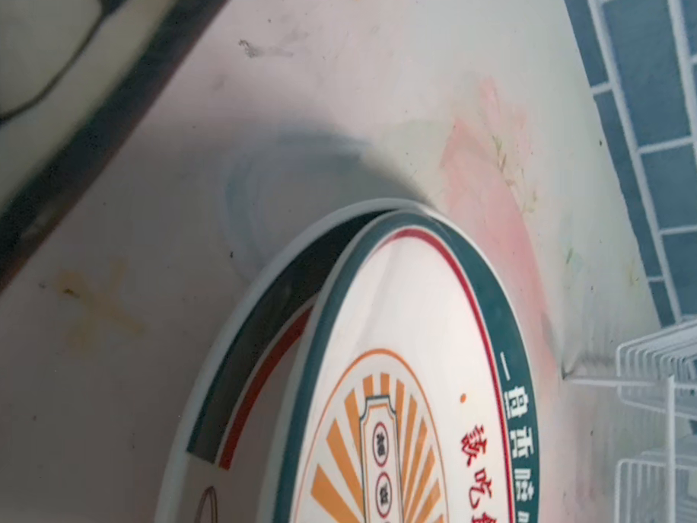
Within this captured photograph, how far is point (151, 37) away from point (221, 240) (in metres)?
0.06

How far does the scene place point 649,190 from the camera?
49.0cm

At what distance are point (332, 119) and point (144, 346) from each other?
0.10 m

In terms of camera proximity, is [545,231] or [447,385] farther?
[545,231]

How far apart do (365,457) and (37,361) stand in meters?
0.10

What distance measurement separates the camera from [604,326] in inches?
16.12

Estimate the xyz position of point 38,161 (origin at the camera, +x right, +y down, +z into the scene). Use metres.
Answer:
(-0.044, -0.013, 0.070)

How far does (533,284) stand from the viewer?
0.31m

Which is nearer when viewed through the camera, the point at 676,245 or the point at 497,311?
the point at 497,311

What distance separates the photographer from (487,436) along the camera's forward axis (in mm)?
219

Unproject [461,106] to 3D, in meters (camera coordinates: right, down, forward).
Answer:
(0.050, -0.064, 0.259)

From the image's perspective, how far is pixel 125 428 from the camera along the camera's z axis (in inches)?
4.50

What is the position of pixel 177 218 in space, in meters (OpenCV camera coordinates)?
(-0.046, -0.010, 0.134)

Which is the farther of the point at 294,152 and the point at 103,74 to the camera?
the point at 294,152

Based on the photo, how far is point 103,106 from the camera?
79 millimetres

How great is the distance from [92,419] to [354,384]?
0.07 m

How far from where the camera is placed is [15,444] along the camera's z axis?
9.6 centimetres

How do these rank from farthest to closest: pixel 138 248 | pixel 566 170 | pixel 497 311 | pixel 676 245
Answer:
pixel 676 245 > pixel 566 170 > pixel 497 311 > pixel 138 248

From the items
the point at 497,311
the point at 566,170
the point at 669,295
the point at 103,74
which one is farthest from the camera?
the point at 669,295

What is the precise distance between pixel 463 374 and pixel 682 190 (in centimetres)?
36.5

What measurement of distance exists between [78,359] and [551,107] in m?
0.32

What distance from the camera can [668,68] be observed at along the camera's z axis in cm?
41.5

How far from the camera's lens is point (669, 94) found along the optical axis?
427 millimetres
